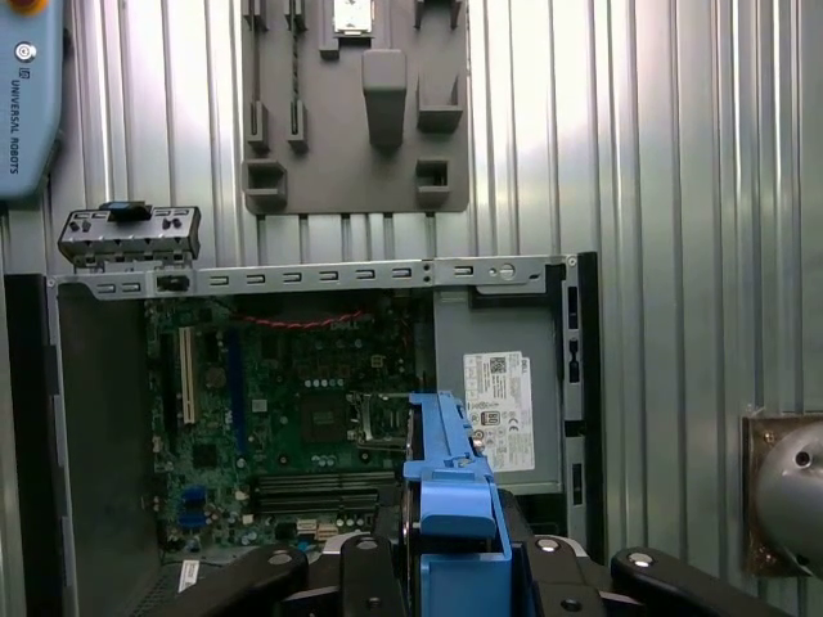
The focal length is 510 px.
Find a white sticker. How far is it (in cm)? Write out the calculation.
Location: (498, 378)
Edges: (496, 352), (502, 470)
Apparent size = √((502 - 496)² + (470 - 352)²) = 118 px
Actual size ≈ 7.6 cm
Distance = focal length · actual size / apparent size = 510 · 7.6 / 118 = 32.8 cm
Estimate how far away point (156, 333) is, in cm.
45.8
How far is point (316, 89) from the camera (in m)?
0.465
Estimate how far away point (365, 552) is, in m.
0.108
